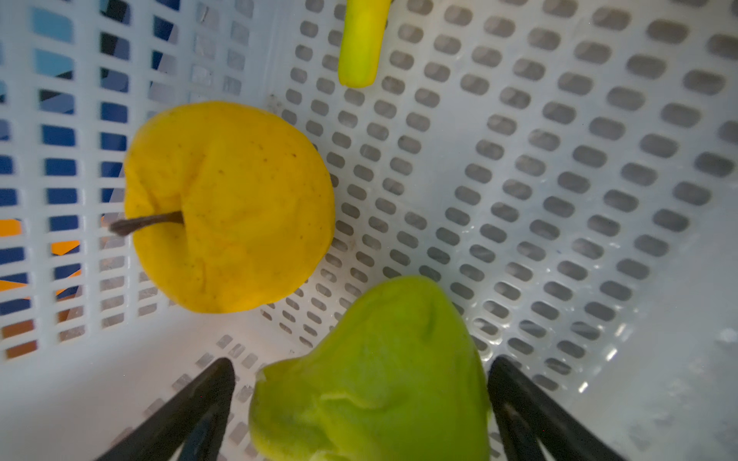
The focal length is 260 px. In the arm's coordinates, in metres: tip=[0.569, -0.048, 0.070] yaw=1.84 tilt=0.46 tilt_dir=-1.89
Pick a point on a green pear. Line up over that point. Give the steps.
Green pear: at (371, 379)
Going straight down, the gripper lands at: (357, 370)
Offset right in the image ≈ 0.008 m
Offset up in the image ≈ 0.007 m (measured parallel to the ground, though from here the point appears below the landing spot)
Image right, in the arm's axes = (cos(yaw), sin(yaw)) = (cos(1.84), sin(1.84)) = (-0.266, 0.964)
Image up, in the arm's axes = (-sin(yaw), cos(yaw)) = (-0.964, -0.266)
Move = offset right × image right + offset up × image up = 0.008 × (-0.266, 0.964) + 0.007 × (-0.964, -0.266) = (-0.009, 0.006) m
Goal = tip + move = (0.569, -0.048) + (-0.009, 0.006) = (0.560, -0.042) m
Distance to move = √((-0.009)² + 0.006²) = 0.011 m
Lined up already (within 0.02 m)? 0.011 < 0.02, so yes
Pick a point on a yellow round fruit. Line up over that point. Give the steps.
Yellow round fruit: at (227, 207)
Going straight down, the gripper lands at: (357, 370)
Offset right in the image ≈ -0.031 m
Offset up in the image ≈ 0.058 m
Image right, in the arm's axes = (cos(yaw), sin(yaw)) = (cos(1.84), sin(1.84)) = (-0.266, 0.964)
Image up, in the arm's axes = (-sin(yaw), cos(yaw)) = (-0.964, -0.266)
Move = offset right × image right + offset up × image up = -0.031 × (-0.266, 0.964) + 0.058 × (-0.964, -0.266) = (-0.048, -0.045) m
Goal = tip + move = (0.569, -0.048) + (-0.048, -0.045) = (0.521, -0.093) m
Distance to move = √((-0.048)² + (-0.045)²) = 0.066 m
Lined up already (within 0.02 m)? 0.066 ≥ 0.02, so no
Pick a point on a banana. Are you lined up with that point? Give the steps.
Banana: at (359, 43)
Going straight down, the gripper lands at: (357, 370)
Offset right in the image ≈ -0.011 m
Offset up in the image ≈ 0.112 m
Image right, in the arm's axes = (cos(yaw), sin(yaw)) = (cos(1.84), sin(1.84)) = (-0.266, 0.964)
Image up, in the arm's axes = (-sin(yaw), cos(yaw)) = (-0.964, -0.266)
Move = offset right × image right + offset up × image up = -0.011 × (-0.266, 0.964) + 0.112 × (-0.964, -0.266) = (-0.105, -0.040) m
Goal = tip + move = (0.569, -0.048) + (-0.105, -0.040) = (0.464, -0.088) m
Distance to move = √((-0.105)² + (-0.040)²) = 0.112 m
Lined up (within 0.02 m)? 0.112 ≥ 0.02, so no
